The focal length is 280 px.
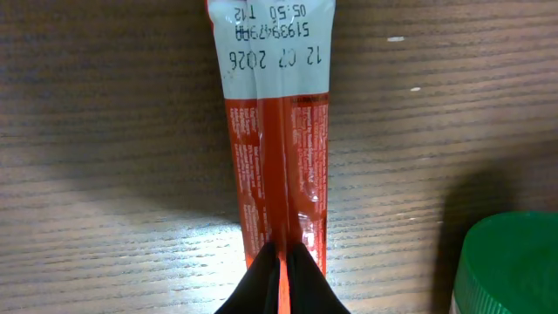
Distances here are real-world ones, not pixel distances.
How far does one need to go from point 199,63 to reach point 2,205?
7.5cm

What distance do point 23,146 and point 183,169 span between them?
0.145ft

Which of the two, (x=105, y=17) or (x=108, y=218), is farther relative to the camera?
(x=108, y=218)

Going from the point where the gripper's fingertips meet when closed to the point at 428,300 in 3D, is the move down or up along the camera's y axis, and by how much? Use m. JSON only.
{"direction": "down", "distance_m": 0.034}

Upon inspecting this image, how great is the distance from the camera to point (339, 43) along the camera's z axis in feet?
0.272

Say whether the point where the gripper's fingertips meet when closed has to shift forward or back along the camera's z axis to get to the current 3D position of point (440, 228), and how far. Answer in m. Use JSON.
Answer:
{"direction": "forward", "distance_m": 0.021}

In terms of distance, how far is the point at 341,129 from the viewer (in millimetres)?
93

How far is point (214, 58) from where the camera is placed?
3.12 inches

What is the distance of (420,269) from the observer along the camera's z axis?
0.124 m

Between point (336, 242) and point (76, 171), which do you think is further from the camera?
point (336, 242)

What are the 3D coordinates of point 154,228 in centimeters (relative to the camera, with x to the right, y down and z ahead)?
(-4.3, 2.5, 9.6)

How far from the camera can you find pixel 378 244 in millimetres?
115

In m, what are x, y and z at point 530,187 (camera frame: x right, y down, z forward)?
(0.103, 0.013, 0.116)

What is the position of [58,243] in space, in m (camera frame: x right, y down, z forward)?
(-0.074, 0.029, 0.093)

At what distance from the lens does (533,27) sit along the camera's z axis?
0.090m

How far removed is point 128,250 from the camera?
3.86 inches

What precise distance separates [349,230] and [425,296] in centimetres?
6.0

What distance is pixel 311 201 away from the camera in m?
0.088

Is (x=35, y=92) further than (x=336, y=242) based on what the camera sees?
No

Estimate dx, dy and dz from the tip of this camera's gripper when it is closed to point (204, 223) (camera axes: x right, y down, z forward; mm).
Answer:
(-26, -11, 3)

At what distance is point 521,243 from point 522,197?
0.029 meters

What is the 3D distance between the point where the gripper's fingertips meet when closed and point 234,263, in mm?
22

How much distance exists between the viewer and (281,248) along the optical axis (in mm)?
91

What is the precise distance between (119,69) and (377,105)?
0.077 m

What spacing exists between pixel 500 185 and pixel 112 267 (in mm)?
151
